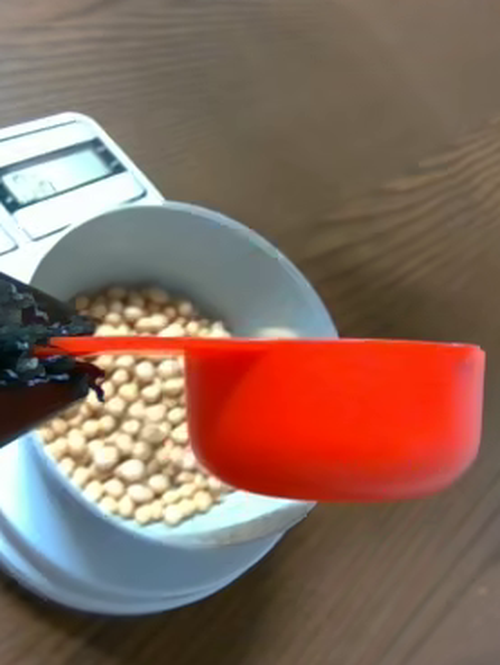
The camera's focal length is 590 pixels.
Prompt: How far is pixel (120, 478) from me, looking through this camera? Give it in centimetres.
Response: 20.0 centimetres

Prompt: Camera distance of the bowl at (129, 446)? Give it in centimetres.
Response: 20.5 centimetres

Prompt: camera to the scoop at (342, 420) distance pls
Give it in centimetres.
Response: 9.2 centimetres

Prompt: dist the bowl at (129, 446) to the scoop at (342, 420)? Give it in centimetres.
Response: 12.9 centimetres

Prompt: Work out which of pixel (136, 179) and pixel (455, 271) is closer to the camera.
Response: Pixel (136, 179)

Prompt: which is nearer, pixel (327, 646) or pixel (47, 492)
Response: Pixel (47, 492)

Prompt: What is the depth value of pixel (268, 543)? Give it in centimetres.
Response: 23.0 centimetres

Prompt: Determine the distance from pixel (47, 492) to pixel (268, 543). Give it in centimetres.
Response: 8.8 centimetres

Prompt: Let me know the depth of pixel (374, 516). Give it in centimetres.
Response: 31.2 centimetres

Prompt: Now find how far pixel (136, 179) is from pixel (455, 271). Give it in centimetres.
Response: 26.4 centimetres

